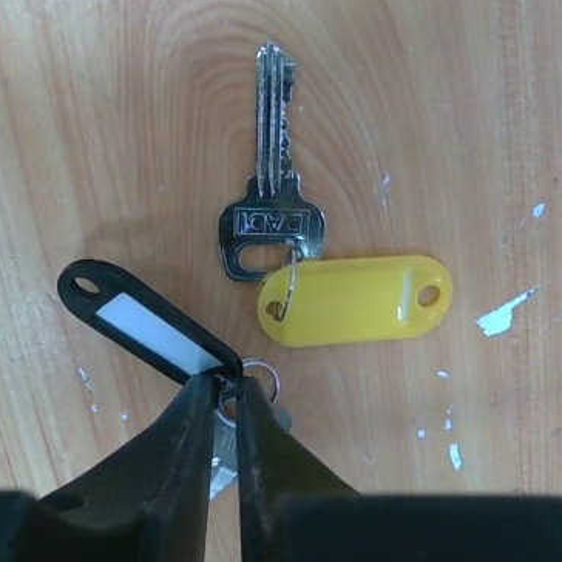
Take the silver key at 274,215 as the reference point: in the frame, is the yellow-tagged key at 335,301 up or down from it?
Down

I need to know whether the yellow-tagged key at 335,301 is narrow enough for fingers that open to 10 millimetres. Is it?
No

